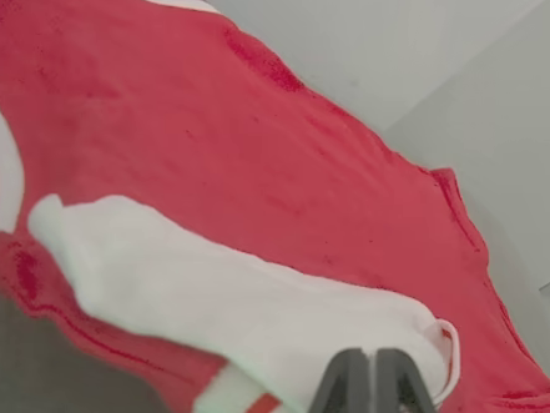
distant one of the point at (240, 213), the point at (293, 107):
The point at (293, 107).
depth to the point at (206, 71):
316 mm.
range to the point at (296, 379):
119 mm.
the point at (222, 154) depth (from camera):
285 mm.
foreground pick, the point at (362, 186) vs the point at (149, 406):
The point at (149, 406).
